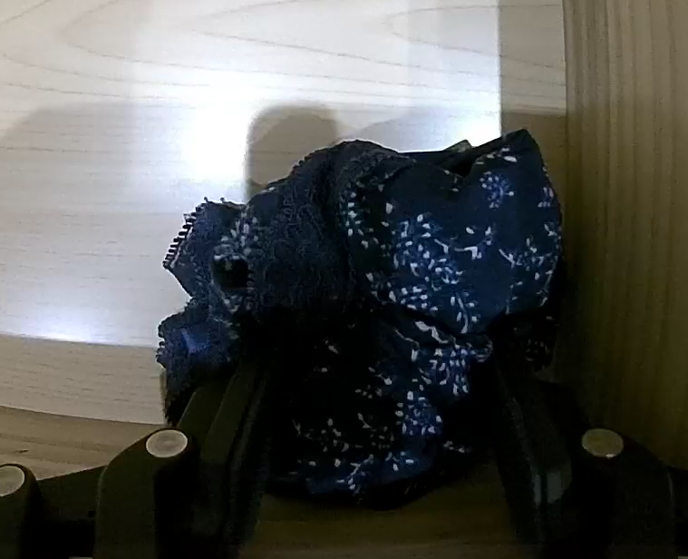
The camera sees pixel 77,181 at a depth of 0.144 meters.
In this photo, of pixel 256,166 and pixel 383,553, the more distant one is pixel 256,166.
From pixel 502,388 to pixel 230,495 it is 0.049 meters.
